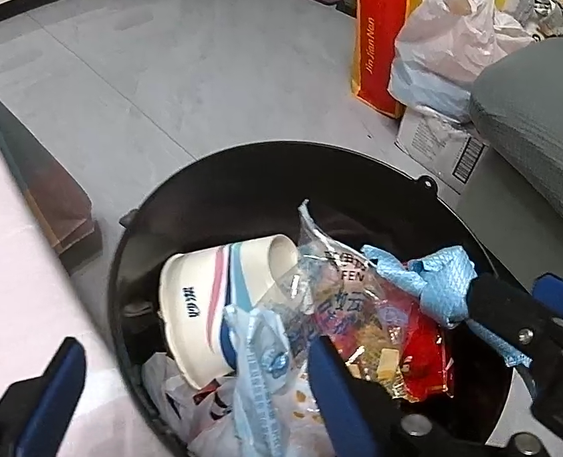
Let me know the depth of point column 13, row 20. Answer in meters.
1.290
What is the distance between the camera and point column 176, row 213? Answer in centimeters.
23.9
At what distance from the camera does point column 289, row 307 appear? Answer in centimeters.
19.4
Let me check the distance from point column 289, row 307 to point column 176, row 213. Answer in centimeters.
9.2
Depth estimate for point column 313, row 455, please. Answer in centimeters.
14.7
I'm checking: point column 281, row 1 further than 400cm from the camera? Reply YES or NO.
NO
